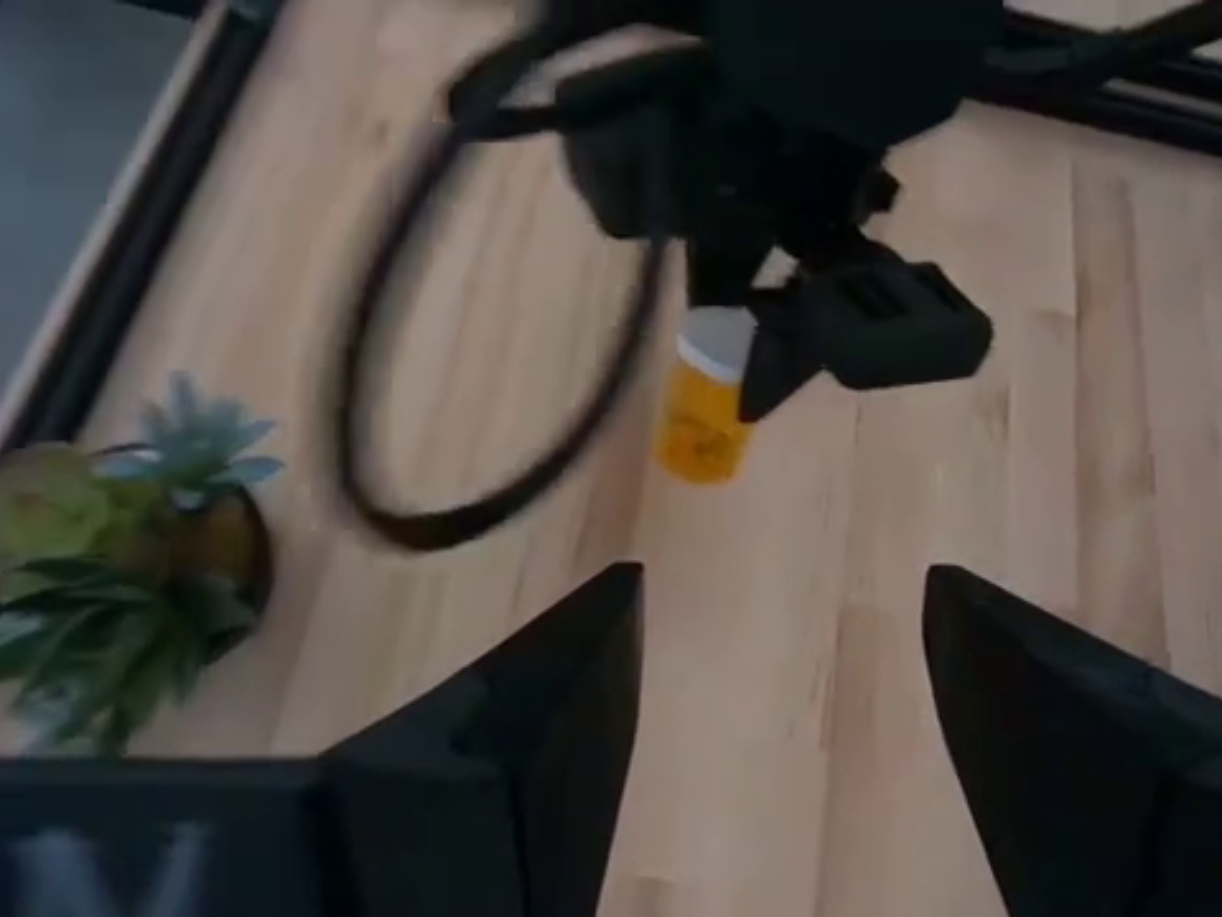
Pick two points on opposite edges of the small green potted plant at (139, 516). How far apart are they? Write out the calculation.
True span ≈ 12.7 cm
Edge pixels: (20, 717), (208, 402)
Apparent span = √((208 − 20)² + (717 − 402)²) = 367 px
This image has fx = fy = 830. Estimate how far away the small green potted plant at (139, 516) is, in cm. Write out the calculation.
Distance from the camera = focal length × true span ÷ apparent span = 830 × 12.7 ÷ 367 = 28.7 cm
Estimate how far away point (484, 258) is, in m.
0.472
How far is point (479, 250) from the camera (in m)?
0.473
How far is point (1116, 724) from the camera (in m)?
0.067
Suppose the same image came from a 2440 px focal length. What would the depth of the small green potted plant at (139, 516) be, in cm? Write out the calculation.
Distance from the camera = focal length × true span ÷ apparent span = 2440 × 12.7 ÷ 367 = 84.4 cm
